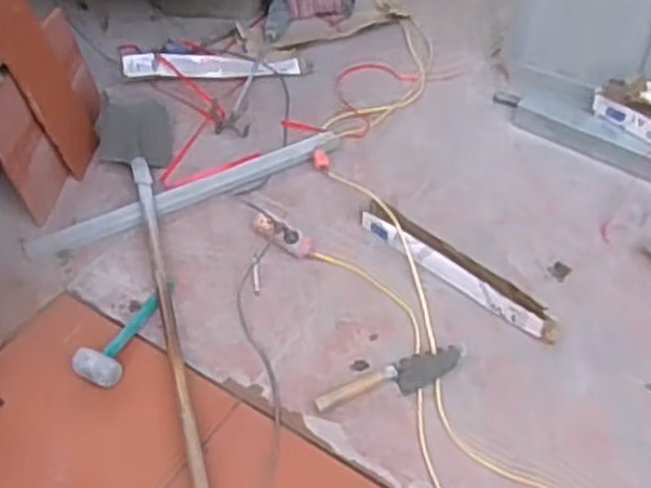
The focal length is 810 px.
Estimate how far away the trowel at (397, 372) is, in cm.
165.8
